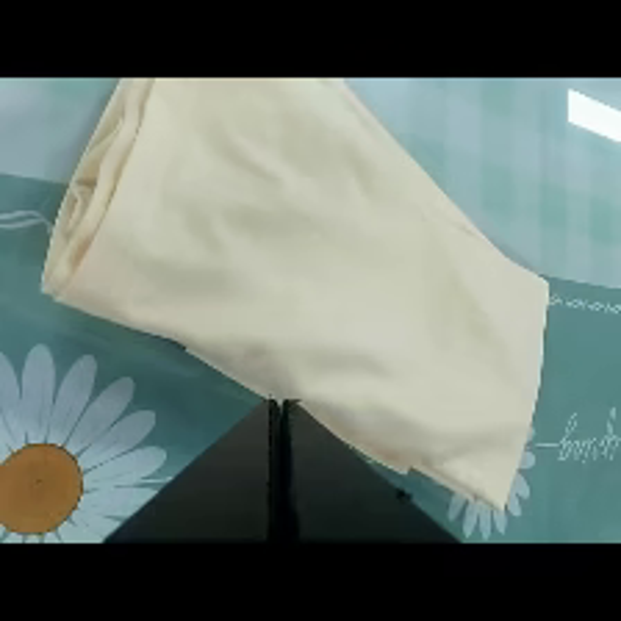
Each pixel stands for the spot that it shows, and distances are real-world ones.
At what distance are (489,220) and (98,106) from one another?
29.9cm

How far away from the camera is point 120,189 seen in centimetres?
30.5

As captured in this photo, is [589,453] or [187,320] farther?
[589,453]

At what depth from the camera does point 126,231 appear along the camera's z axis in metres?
0.303

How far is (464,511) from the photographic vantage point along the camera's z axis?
1.482ft

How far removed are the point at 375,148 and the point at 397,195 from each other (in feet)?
0.107

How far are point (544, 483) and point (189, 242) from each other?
1.145 feet

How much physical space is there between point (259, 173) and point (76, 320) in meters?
0.125

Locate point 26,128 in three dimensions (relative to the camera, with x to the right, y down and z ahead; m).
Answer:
(-0.114, -0.084, 0.290)

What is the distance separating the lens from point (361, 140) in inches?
15.77

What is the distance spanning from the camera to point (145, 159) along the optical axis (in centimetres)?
31.7

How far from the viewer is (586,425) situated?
55.4 centimetres

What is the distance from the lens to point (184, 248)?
1.056 feet

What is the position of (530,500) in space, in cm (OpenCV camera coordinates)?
(18.1, 13.5, 49.9)

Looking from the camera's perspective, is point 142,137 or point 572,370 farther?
point 572,370

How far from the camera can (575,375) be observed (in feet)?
1.801

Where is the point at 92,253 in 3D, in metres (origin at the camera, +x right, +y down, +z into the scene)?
(-0.086, -0.030, 0.293)

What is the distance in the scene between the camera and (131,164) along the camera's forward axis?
31.1cm

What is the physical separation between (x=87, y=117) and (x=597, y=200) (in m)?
0.466

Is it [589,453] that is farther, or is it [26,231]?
[589,453]

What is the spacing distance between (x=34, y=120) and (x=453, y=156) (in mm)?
291
